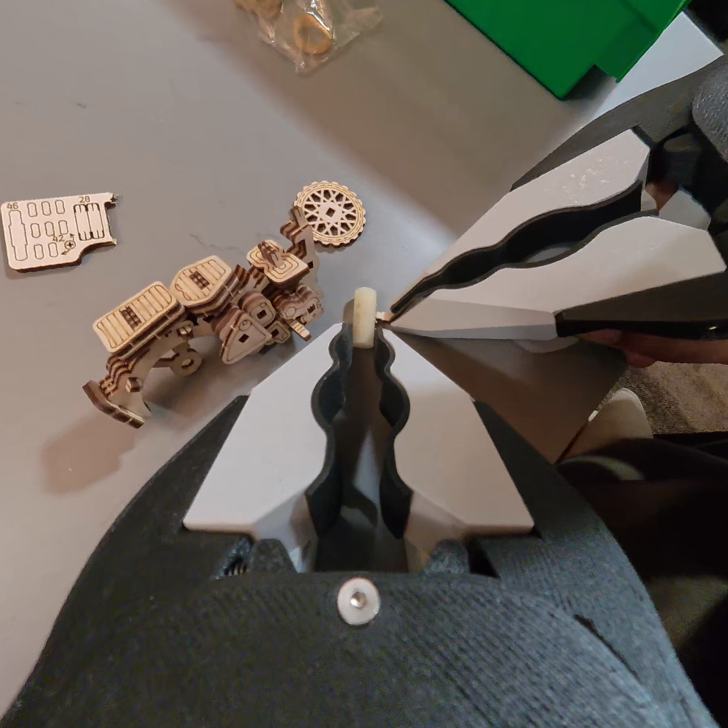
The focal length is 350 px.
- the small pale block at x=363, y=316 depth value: 150 mm
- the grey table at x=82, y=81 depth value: 154 mm
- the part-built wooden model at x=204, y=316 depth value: 112 mm
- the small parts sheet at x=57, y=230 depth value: 135 mm
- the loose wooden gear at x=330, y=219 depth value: 163 mm
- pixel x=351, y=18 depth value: 192 mm
